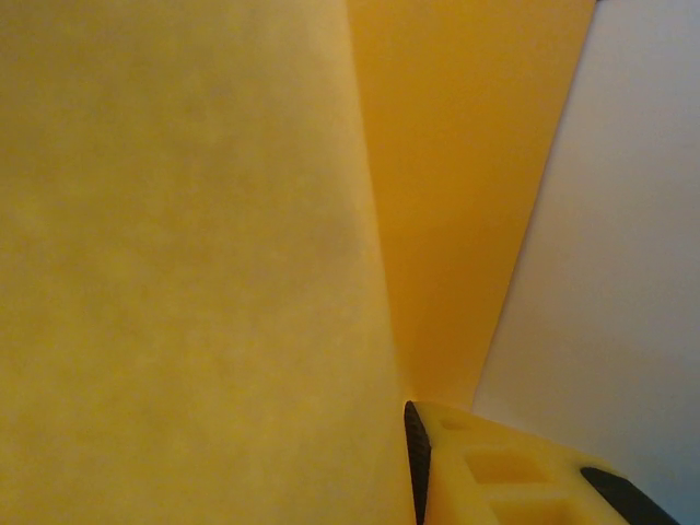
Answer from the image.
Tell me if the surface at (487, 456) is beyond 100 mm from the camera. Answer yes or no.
No.
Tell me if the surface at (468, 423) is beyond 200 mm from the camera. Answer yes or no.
No.
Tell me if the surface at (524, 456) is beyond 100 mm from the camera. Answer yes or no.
No.
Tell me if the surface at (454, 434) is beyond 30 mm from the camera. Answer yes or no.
Yes.
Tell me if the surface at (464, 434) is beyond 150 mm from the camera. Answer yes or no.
No.
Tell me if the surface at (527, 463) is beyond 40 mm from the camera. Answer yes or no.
Yes.
